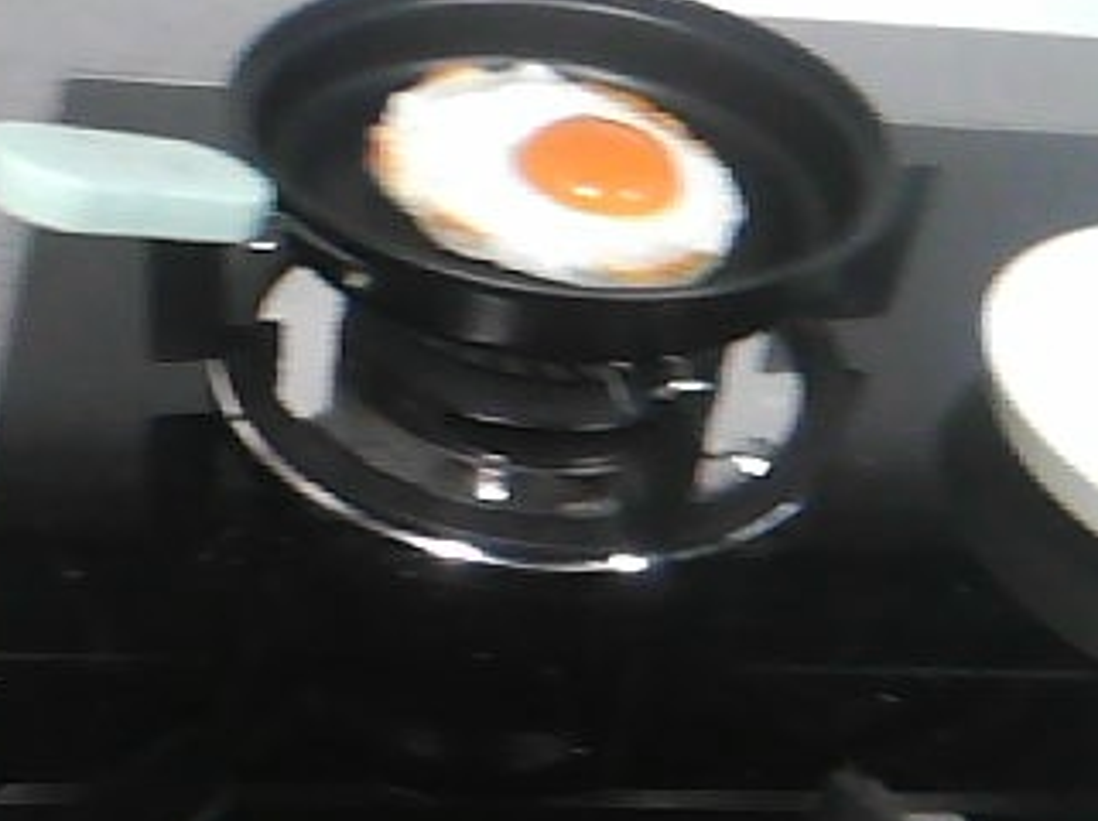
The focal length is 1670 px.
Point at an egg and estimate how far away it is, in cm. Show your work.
Location: (531, 169)
Edge pixels: (376, 124), (741, 228)
Span in pixels = sqrt((741 - 376)^2 + (228 - 124)^2) = 380 px
True span: about 9.8 cm
Distance = focal length * true span / span in pixels = 1670 * 9.8 / 380 = 43.1 cm
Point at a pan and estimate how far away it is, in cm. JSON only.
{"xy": [805, 148], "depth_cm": 43.4}
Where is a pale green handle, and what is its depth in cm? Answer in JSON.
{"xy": [90, 183], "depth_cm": 31.9}
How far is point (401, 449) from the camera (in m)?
0.431
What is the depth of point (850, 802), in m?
0.111
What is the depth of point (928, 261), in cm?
54.9
